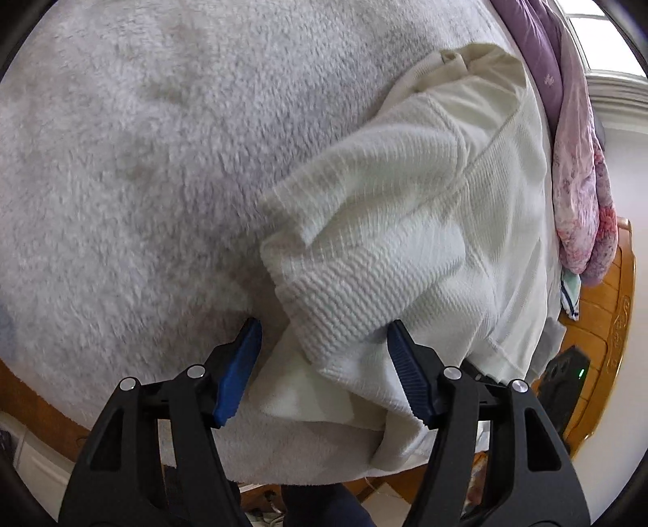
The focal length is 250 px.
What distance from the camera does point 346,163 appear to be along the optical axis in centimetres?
8.3

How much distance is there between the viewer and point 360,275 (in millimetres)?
92

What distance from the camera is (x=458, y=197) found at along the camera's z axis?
0.114m

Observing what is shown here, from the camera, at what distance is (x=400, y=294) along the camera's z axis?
10.0 centimetres

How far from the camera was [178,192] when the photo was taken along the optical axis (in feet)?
0.281

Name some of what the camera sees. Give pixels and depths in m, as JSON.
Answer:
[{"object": "white knit garment", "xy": [406, 211], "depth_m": 0.101}]

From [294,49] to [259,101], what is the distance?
0.039 metres

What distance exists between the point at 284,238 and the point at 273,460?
0.548ft

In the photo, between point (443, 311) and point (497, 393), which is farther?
point (443, 311)

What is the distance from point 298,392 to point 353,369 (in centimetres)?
3.7

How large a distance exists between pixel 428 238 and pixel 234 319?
0.096 m

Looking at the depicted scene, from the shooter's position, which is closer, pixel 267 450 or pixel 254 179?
pixel 254 179

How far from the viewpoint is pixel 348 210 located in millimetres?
92

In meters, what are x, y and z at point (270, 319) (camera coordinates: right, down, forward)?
(-0.025, 0.028, 0.117)

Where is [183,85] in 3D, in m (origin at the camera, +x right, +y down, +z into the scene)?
(-0.060, -0.076, 0.074)

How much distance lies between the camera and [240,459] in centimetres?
12.5

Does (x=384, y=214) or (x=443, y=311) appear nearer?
(x=384, y=214)

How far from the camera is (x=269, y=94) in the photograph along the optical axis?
9.4 centimetres
